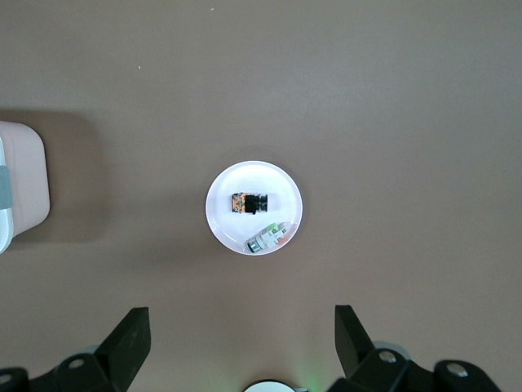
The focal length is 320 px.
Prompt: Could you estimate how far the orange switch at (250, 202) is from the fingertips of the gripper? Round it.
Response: 43 cm.

